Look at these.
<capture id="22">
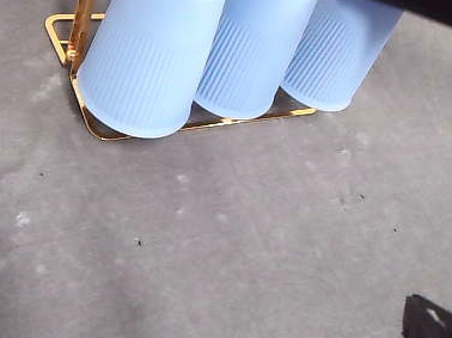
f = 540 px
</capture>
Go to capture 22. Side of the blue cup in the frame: right.
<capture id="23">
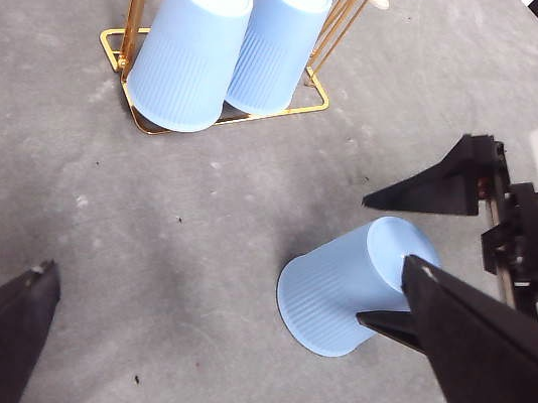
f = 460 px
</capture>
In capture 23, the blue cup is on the right.
